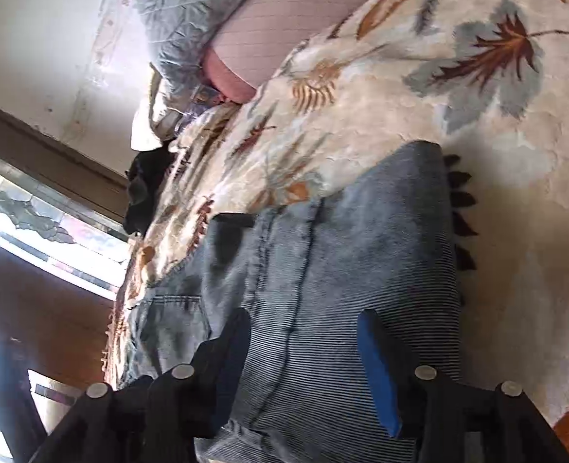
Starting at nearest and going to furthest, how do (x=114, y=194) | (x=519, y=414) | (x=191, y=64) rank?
(x=519, y=414) < (x=191, y=64) < (x=114, y=194)

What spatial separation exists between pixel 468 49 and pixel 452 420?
26.5cm

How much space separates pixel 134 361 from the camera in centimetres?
31.8

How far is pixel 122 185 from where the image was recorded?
132.7 centimetres

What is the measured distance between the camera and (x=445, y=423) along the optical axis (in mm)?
56

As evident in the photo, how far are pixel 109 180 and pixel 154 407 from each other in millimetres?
1508

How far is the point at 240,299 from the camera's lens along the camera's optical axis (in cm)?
24.8

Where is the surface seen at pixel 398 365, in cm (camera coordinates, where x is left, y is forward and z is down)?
(-3.6, 8.4, 4.3)

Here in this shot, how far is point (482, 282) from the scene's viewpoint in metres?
0.119

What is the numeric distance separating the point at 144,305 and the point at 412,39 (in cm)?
48.0

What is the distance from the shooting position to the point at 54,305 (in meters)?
0.922

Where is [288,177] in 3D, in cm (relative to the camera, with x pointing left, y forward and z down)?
(-0.4, 32.1, -5.8)

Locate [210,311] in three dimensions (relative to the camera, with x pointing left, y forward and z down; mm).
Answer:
(71, 273, 76)

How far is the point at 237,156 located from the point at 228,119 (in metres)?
0.256

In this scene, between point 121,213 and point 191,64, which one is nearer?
point 191,64

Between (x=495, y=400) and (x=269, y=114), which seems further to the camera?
(x=269, y=114)

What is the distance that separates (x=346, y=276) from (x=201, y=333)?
18.0 centimetres

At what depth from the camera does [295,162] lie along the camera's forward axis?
0.326 m

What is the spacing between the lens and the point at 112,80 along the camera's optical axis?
0.961 m

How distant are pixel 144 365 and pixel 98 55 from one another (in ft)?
3.832

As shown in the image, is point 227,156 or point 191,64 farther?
point 191,64

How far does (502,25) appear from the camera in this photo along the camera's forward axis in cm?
15.7

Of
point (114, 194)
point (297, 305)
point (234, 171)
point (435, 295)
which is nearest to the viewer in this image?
point (435, 295)
